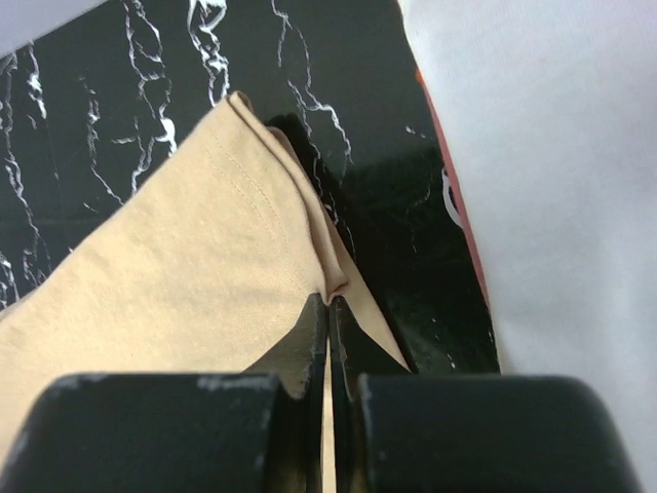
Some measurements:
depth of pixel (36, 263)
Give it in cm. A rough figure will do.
26 cm from the camera.
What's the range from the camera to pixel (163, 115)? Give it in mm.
Depth: 202 mm.
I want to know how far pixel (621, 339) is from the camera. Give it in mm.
Looks like 86 mm.
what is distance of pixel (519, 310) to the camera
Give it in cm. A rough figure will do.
Approximately 10 cm.
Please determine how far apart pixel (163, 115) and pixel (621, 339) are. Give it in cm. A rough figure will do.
Straight line: 21 cm.
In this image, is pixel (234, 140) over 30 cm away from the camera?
nope
